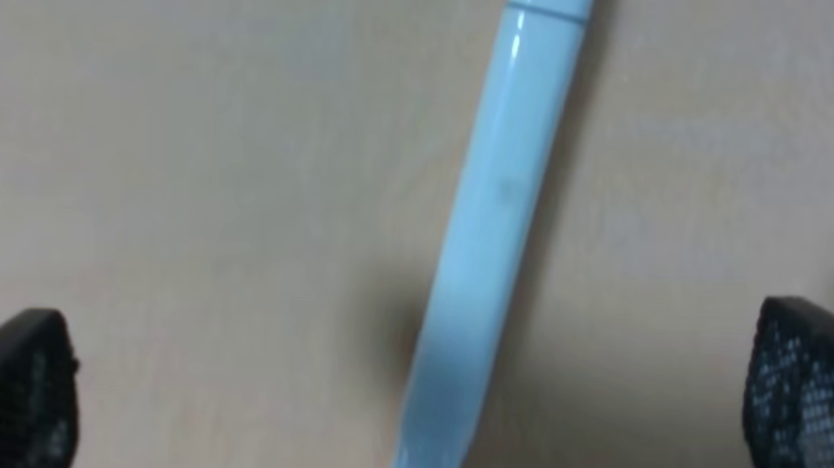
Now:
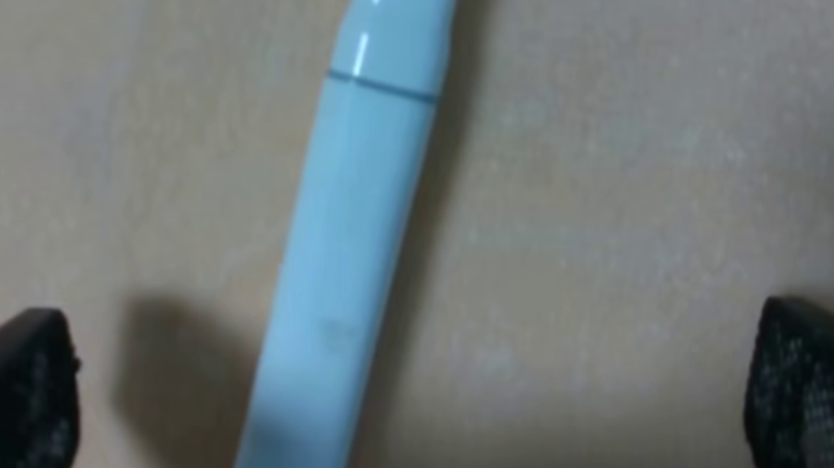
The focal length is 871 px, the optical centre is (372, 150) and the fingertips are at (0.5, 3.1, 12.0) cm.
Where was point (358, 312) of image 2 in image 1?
[525, 174]
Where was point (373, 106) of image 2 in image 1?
[539, 27]
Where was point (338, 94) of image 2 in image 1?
[514, 19]
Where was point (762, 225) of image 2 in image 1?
out of view
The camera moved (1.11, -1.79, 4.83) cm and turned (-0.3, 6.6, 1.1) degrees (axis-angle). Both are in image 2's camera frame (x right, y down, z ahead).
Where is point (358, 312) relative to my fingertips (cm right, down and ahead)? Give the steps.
In image 1: (525, 174)
Lens distortion: small
Without the rotation = (525, 174) rotated by (0.3, -6.6, -1.1) degrees = (424, 167)
Parallax in y = 167 - 312 = -145 px
Pixels from centre = 167 - 150 = 17 px
Depth = (focal length * move down - pixels from centre * move ahead) / parallax = (871 * (-1.79) - 17 * 4.83) / (-145) = (-1559.09 - 82.11) / (-145) = -1641.2 / (-145) = 11.3 cm
Right of the camera = (x - centre x) * depth / focal length = (358 - 372) * 11.3 / 871 = -0.2 cm
Down from the camera = (y - centre y) * depth / focal length = (312 - 150) * 11.3 / 871 = 2.1 cm
Offset = (right, down, depth) - fingertips = (-0.2, 2.1, 11.3) - (0.5, 3.1, 12.0) = (-0.7, -1.0, -0.7) cm
Between the fingers? maybe
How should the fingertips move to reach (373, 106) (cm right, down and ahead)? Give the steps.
In image 1: (539, 27)
Lens distortion: small
Without the rotation = (539, 27) rotated by (0.3, -6.6, -1.1) degrees = (434, 22)
Parallax in y = 22 - 106 = -84 px
Pixels from centre = 22 - 150 = -128 px
Depth = (focal length * move down - pixels from centre * move ahead) / parallax = (871 * (-1.79) - (-128) * 4.83) / (-84) = (-1559.09 - (-618.24)) / (-84) = -940.85 / (-84) = 11.2 cm
Right of the camera = (x - centre x) * depth / focal length = (373 - 372) * 11.2 / 871 = 0.0 cm
Down from the camera = (y - centre y) * depth / focal length = (106 - 150) * 11.2 / 871 = -0.6 cm
Offset = (right, down, depth) - fingertips = (0.0, -0.6, 11.2) - (0.5, 3.1, 12.0) = (-0.5, -3.7, -0.8) cm
Between the fingers? no
